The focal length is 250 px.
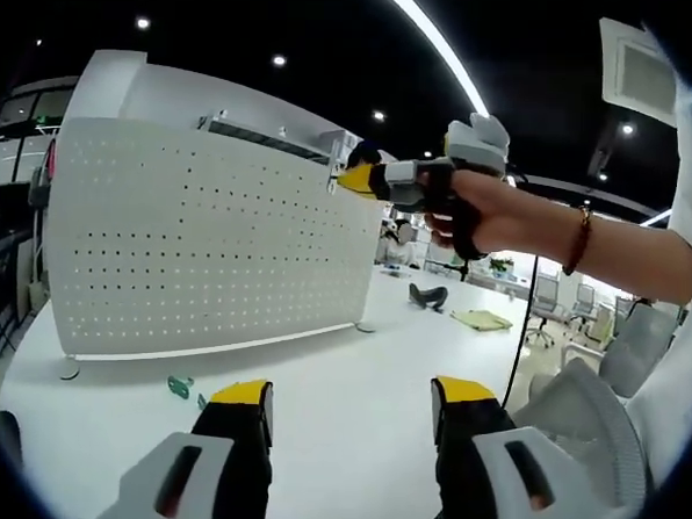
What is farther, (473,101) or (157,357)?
(473,101)

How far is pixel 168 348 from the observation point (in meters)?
0.318

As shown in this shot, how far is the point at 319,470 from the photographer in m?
0.194

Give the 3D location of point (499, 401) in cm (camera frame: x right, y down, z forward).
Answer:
(29.5, 26.9, 34.4)

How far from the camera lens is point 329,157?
2.696 m

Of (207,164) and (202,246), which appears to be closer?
(207,164)

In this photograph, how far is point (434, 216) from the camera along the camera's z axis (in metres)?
0.261

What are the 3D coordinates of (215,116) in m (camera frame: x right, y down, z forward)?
(-1.147, -1.264, 1.669)

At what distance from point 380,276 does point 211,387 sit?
1244mm

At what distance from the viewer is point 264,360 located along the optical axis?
401mm

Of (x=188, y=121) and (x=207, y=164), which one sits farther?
(x=188, y=121)

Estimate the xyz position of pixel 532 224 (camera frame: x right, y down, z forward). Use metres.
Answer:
(0.160, -0.031, 0.166)

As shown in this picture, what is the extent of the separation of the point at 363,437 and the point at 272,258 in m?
0.335

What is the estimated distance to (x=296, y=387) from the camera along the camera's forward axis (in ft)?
1.140

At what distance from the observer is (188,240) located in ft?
1.055

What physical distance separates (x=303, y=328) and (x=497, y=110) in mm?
3563

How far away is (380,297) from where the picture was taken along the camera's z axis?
99.8cm

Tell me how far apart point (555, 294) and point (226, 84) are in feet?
17.229

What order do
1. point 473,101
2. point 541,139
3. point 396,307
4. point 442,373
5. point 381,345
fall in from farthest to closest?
point 541,139 → point 473,101 → point 396,307 → point 381,345 → point 442,373

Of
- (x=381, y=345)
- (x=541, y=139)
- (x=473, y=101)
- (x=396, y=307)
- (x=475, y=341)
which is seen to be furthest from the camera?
(x=541, y=139)

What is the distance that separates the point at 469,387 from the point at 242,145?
41.8 cm

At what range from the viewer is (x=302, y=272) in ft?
1.623

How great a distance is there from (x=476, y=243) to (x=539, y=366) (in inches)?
113.89
